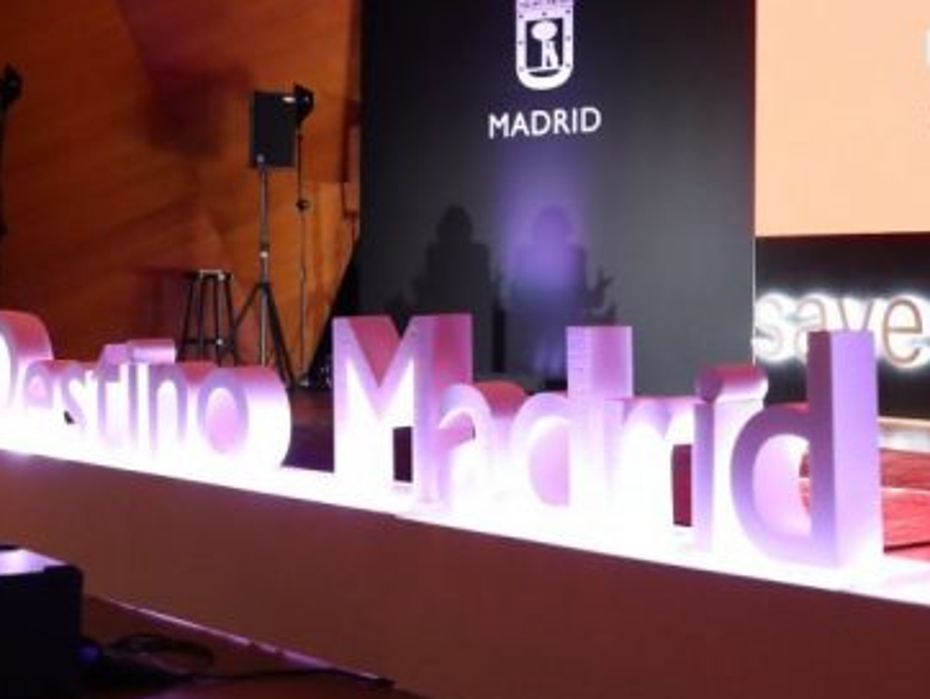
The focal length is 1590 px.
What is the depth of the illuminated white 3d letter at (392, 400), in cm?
244.7
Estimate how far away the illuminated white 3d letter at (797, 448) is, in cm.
180.7
